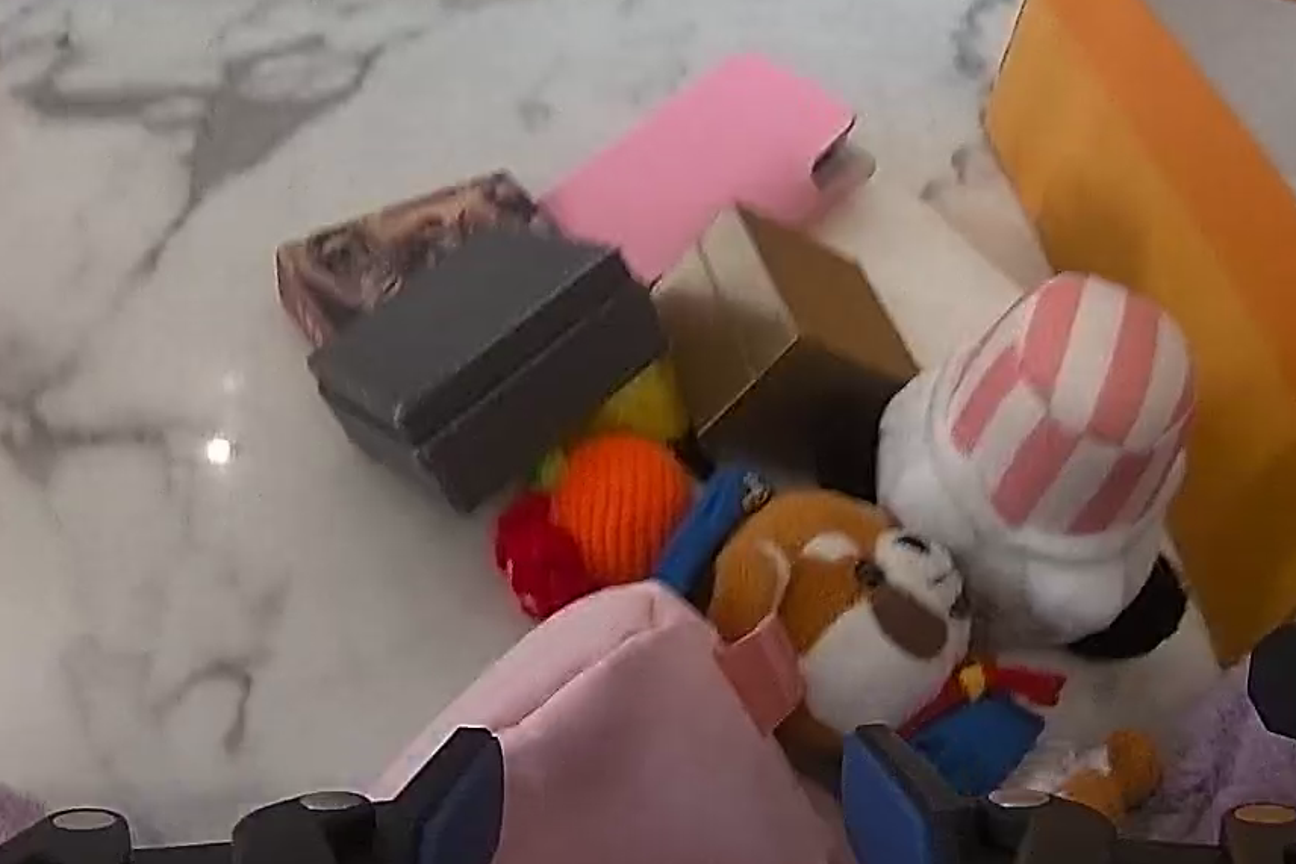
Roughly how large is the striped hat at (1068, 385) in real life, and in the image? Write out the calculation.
Actual size ≈ 6.1 cm
Endpoints: (1038, 537), (1090, 277)
Apparent size = √((1090 - 1038)² + (537 - 277)²) = 265 px
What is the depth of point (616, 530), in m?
0.28
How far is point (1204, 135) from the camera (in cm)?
33.1
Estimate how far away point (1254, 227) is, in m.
0.31
